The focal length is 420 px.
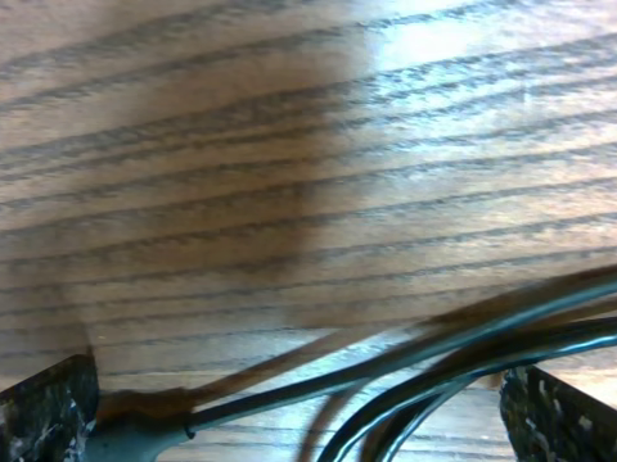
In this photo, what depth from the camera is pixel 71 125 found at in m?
0.079

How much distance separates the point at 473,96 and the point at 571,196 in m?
0.030

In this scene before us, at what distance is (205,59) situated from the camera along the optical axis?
0.076 metres

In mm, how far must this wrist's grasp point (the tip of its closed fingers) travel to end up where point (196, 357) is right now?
24

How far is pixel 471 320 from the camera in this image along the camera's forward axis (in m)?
0.095

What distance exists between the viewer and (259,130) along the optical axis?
0.080m

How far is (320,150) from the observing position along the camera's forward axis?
82 mm

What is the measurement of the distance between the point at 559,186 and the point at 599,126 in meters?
0.013

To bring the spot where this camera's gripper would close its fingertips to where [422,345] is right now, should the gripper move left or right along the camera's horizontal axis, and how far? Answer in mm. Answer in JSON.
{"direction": "right", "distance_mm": 28}

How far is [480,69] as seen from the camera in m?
0.079

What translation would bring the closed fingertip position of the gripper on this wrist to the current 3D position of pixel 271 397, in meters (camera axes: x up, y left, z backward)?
(-0.005, 0.007, -0.003)

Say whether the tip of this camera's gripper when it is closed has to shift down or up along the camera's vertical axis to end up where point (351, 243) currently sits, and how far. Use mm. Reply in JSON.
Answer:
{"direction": "up", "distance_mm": 31}

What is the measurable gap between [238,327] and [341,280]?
0.083 ft

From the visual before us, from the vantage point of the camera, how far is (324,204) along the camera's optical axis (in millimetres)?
85

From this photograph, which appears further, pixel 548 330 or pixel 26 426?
pixel 548 330

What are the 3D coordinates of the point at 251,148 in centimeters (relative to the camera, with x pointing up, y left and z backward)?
(1.6, 1.1, -8.1)

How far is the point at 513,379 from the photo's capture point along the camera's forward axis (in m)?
0.091

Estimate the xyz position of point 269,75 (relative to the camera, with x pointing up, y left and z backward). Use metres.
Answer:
(0.029, 0.007, -0.078)

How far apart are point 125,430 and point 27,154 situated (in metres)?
0.067

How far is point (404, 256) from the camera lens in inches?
3.52

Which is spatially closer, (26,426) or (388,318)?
(26,426)

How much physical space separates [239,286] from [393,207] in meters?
0.037

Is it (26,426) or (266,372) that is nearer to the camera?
(26,426)

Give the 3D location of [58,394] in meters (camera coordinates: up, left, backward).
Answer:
(-0.032, 0.049, -0.080)

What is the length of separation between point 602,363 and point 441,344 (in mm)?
40
